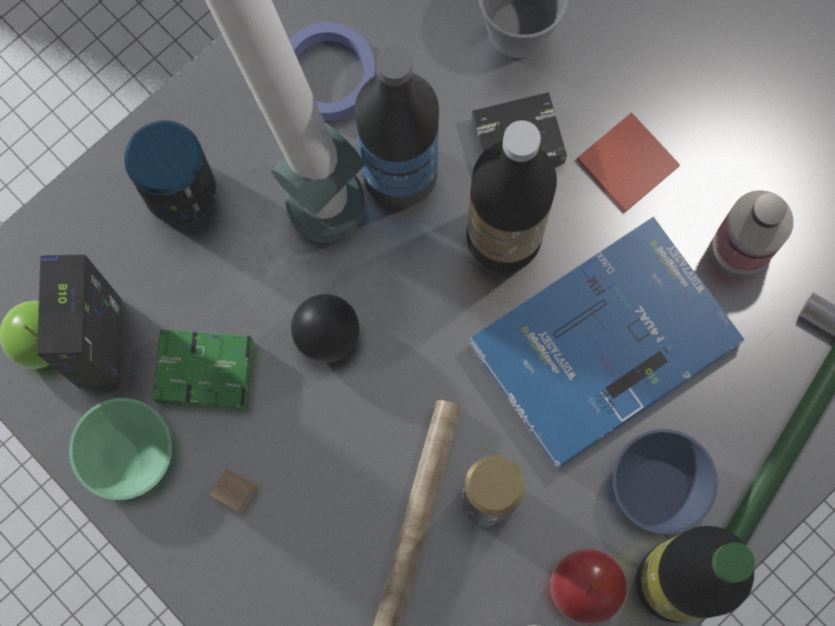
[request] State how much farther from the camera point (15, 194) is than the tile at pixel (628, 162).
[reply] Approximately 2.6 feet
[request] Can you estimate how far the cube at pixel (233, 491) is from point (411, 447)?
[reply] Approximately 0.6 feet
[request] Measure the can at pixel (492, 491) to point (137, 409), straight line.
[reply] Approximately 1.2 feet
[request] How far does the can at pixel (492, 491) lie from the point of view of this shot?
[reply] Approximately 4.6 feet
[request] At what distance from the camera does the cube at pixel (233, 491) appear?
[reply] Approximately 4.9 feet
